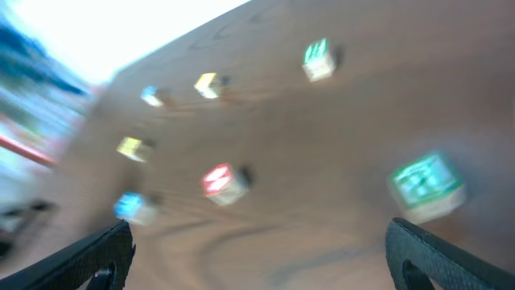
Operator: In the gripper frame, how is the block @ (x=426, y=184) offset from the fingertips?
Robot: 11.3 centimetres to the right, 2.4 centimetres down and 7.4 centimetres forward
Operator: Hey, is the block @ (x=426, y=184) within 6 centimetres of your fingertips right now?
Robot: nope
